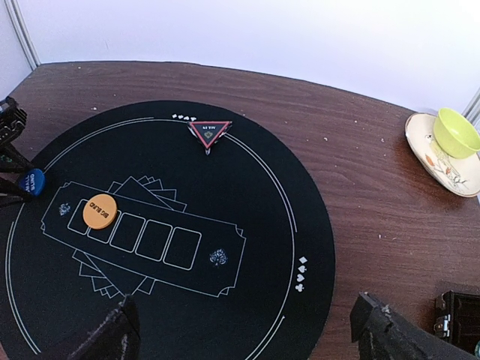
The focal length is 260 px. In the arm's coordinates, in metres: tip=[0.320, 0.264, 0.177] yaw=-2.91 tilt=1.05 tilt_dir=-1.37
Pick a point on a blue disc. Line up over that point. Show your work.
Blue disc: pixel (32, 181)
Going straight down, the gripper lands at: (242, 331)
Gap right in the image ≈ -0.292 m
Gap up in the image ≈ 0.150 m
Image right, in the arm's axes = (cos(yaw), sin(yaw)) = (cos(-2.91), sin(-2.91)) = (-0.973, -0.230)
Image up, in the arm's axes = (-sin(yaw), cos(yaw)) = (0.230, -0.973)
Move = gap right × image right + gap up × image up = -0.292 × (-0.973, -0.230) + 0.150 × (0.230, -0.973) = (0.319, -0.079) m
New position = tip + move = (0.320, 0.264) + (0.319, -0.079) = (0.639, 0.185) m
Distance to move = √(0.319² + (-0.079)²) = 0.329 m
Lined up already (within 0.02 m)? 0.329 ≥ 0.02, so no
